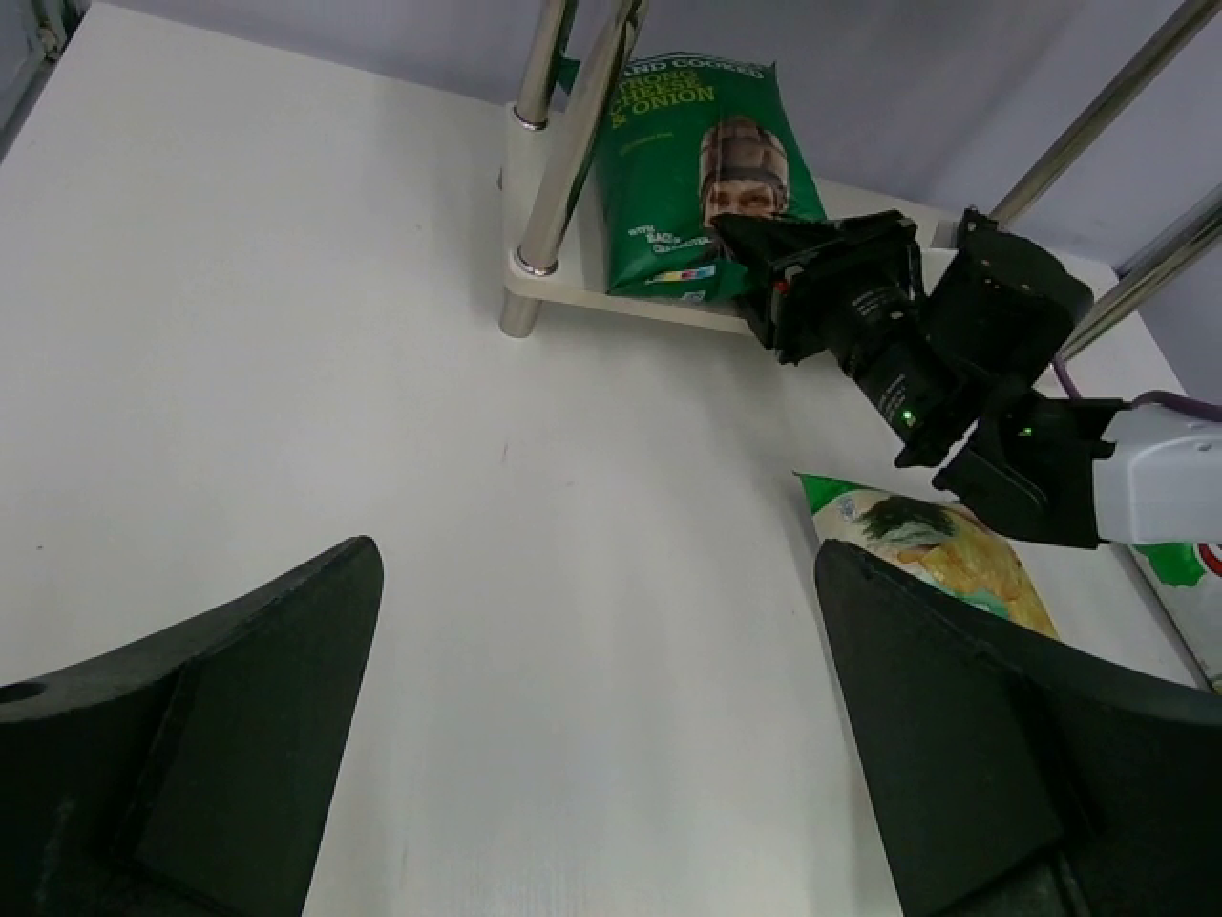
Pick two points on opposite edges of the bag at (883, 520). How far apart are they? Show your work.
Physical span ≈ 15.4 cm
Endpoints: (805, 486), (1029, 583)
Span in the image = √((1029 − 805)² + (583 − 486)²) = 244 px
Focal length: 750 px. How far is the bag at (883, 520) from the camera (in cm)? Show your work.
Depth = focal length × physical span ÷ span in the image = 750 × 15.4 ÷ 244 = 47.3 cm
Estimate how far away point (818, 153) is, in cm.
76.9
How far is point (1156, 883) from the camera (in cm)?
6.3
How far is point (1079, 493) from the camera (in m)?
0.372
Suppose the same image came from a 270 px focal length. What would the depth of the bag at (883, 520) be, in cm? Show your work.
Depth = focal length × physical span ÷ span in the image = 270 × 15.4 ÷ 244 = 17.0 cm
